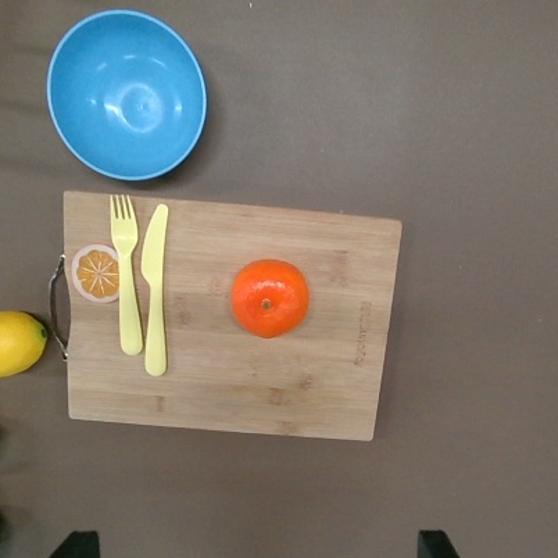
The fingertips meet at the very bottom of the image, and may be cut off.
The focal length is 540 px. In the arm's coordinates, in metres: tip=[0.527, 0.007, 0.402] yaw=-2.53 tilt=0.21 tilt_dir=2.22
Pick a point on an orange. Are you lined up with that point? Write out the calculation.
Orange: pixel (269, 290)
Where the gripper would land: (278, 297)
Error right in the picture ~ -0.008 m
Error up in the picture ~ 0.007 m
Picture right, in the arm's axes = (cos(yaw), sin(yaw)) = (cos(-2.53), sin(-2.53)) = (-0.819, -0.574)
Picture up, in the arm's axes = (-sin(yaw), cos(yaw)) = (0.574, -0.819)
Move = error right * picture right + error up * picture up = -0.008 * (-0.819, -0.574) + 0.007 * (0.574, -0.819) = (0.011, -0.001) m
New position = tip + move = (0.527, 0.007) + (0.011, -0.001) = (0.538, 0.006) m
Length of the move = sqrt(0.011**2 + (-0.001)**2) = 0.011 m
Lined up (within 0.02 m)? 0.011 < 0.02, so yes
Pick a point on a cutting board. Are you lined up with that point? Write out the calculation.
Cutting board: pixel (307, 382)
Where the gripper would land: (278, 297)
Error right in the picture ~ 0.026 m
Error up in the picture ~ -0.105 m
Picture right, in the arm's axes = (cos(yaw), sin(yaw)) = (cos(-2.53), sin(-2.53)) = (-0.819, -0.574)
Picture up, in the arm's axes = (-sin(yaw), cos(yaw)) = (0.574, -0.819)
Move = error right * picture right + error up * picture up = 0.026 * (-0.819, -0.574) + (-0.105) * (0.574, -0.819) = (-0.082, 0.071) m
New position = tip + move = (0.527, 0.007) + (-0.082, 0.071) = (0.445, 0.078) m
Length of the move = sqrt((-0.082)**2 + 0.071**2) = 0.108 m
Lined up (within 0.02 m)? 0.108 >= 0.02, so no
